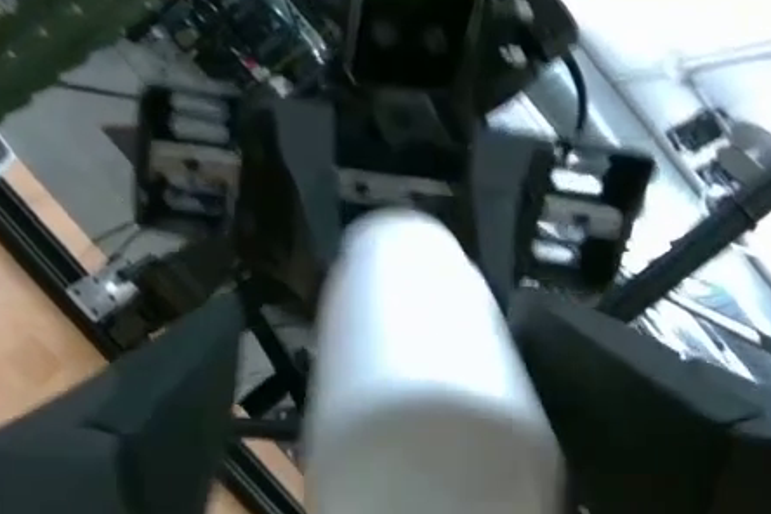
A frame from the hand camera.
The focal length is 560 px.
(1) Is it false or true that the cactus lies on the side of the white cylinder seen at column 431, row 443 opposite the left?
(A) true (B) false
Solution: (B)
(2) Explaining to a person looking back at the camera: is the white cylinder seen at column 431, row 443 on their right or left relative to the cactus?
(A) left (B) right
Solution: (A)
(3) Suppose a laser rangefinder on the camera measures both. Which reflection returns sooner, the white cylinder seen at column 431, row 443 or the cactus?
(A) the white cylinder (B) the cactus
Solution: (A)
(4) If the photo is cropped starting at the lower edge, would the white cylinder seen at column 431, row 443 be removed before the cactus?
(A) yes (B) no
Solution: (A)
(5) If the white cylinder seen at column 431, row 443 were moved to exactly where the cactus is, would it look bigger in the photo?
(A) yes (B) no
Solution: (B)
